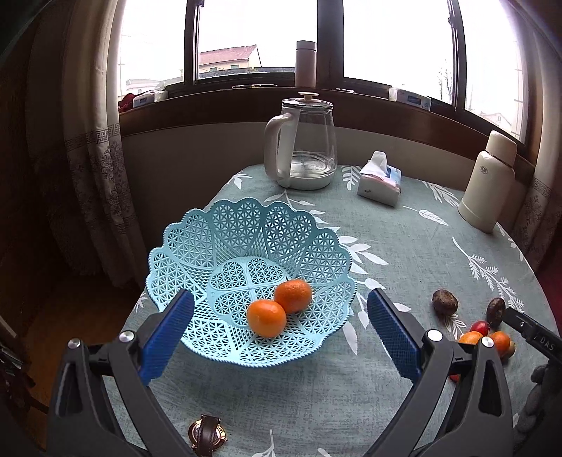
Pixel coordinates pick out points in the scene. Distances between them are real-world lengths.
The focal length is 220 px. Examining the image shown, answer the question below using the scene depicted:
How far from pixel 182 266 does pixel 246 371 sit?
0.450 ft

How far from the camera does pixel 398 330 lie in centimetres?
7.4

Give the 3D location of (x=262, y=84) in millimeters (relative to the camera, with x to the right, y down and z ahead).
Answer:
(-56, -487, 603)

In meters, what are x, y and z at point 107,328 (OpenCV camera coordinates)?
(-0.932, 0.536, 0.806)

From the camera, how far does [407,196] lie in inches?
18.28

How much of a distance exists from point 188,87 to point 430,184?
3.024 ft

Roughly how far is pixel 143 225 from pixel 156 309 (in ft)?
3.003

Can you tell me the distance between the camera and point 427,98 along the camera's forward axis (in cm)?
46.4

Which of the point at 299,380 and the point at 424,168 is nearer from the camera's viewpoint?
the point at 299,380

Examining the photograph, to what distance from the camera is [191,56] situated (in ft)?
1.928

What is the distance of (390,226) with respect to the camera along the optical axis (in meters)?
0.354

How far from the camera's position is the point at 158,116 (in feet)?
2.096

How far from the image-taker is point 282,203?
0.293m

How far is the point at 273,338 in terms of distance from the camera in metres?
0.193

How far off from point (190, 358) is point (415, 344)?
0.624 ft

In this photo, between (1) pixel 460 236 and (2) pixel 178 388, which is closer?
(2) pixel 178 388

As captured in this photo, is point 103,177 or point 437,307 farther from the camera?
point 103,177

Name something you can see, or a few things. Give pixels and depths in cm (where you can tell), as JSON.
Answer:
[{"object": "cream flask", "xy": [488, 183]}, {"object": "glass kettle", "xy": [302, 141]}, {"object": "soft tissue pack", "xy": [379, 181], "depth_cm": 41.2}]
